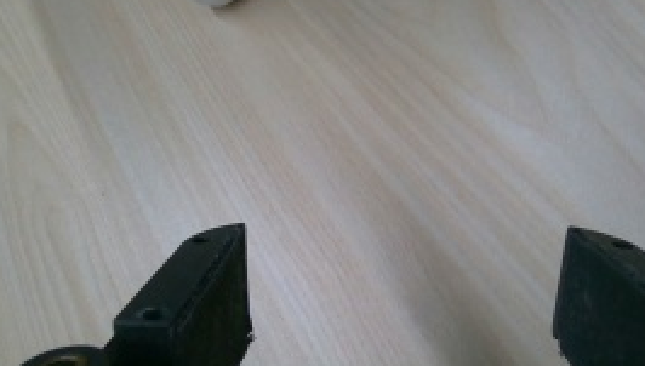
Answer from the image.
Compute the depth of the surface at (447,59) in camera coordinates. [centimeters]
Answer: Its depth is about 18.5 centimeters.
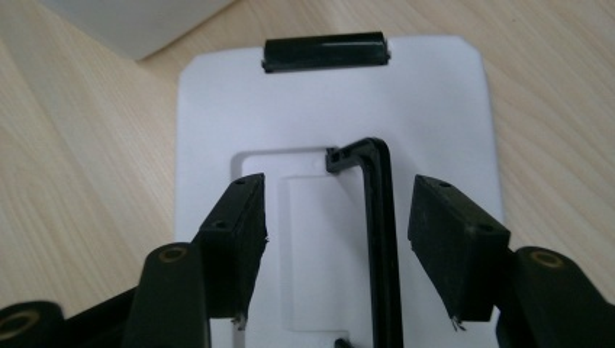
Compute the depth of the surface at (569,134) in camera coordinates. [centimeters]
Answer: Its depth is about 18.7 centimeters.
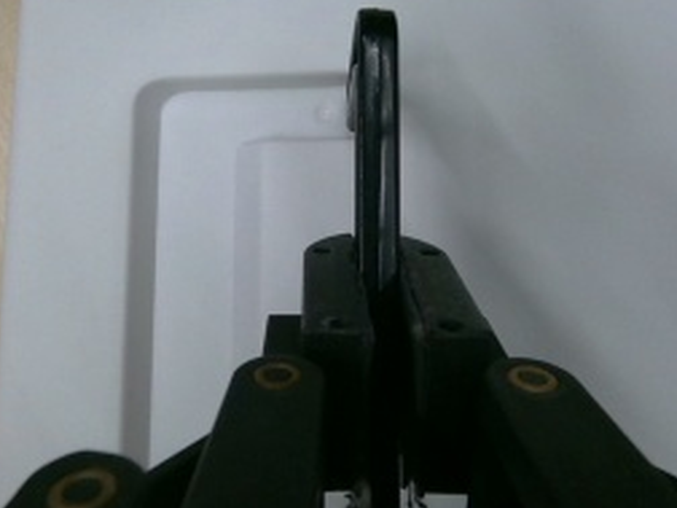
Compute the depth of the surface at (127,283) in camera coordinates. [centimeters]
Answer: Its depth is about 12.4 centimeters.
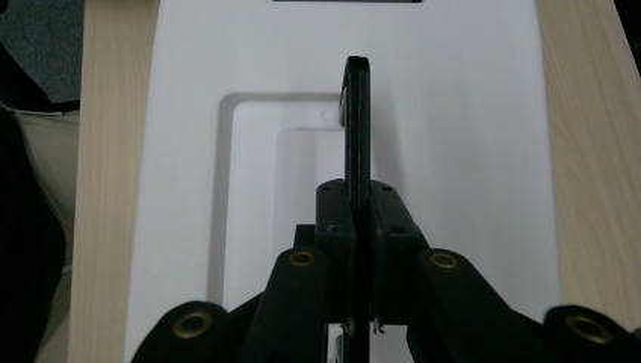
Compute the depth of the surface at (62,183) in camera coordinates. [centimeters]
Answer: Its depth is about 38.7 centimeters.
